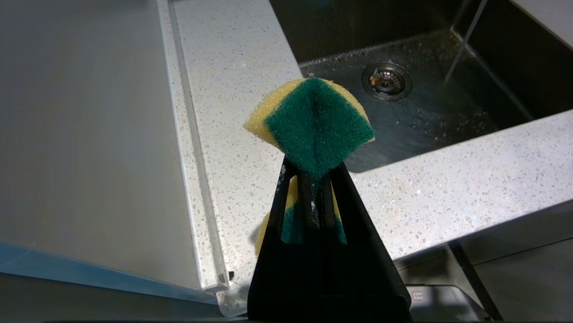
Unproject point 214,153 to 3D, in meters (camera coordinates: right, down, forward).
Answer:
(-0.088, -0.009, 0.360)

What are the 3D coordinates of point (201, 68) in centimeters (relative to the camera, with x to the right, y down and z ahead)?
(-12.3, -13.2, 42.1)

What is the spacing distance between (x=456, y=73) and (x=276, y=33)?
1.609 feet

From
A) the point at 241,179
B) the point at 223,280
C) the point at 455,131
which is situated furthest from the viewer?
the point at 455,131

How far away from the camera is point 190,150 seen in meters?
0.31

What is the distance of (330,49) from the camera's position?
706mm

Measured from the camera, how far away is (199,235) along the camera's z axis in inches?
10.41

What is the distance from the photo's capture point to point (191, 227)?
0.27 meters

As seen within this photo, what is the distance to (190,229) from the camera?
0.26m

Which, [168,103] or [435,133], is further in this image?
[435,133]

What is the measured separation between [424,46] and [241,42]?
0.53 m

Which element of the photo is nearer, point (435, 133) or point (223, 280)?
point (223, 280)

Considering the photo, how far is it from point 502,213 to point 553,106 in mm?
389

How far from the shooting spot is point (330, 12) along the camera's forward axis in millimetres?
629

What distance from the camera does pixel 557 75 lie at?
0.51 metres

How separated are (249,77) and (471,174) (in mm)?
307

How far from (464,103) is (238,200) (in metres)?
0.59

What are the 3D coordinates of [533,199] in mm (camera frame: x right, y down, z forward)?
(270, 42, 322)

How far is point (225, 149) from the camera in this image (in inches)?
14.30

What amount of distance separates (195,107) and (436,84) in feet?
1.90

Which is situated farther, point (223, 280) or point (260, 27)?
point (260, 27)

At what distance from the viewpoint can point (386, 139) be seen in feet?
2.08

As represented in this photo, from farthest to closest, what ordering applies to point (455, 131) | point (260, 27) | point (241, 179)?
1. point (455, 131)
2. point (260, 27)
3. point (241, 179)
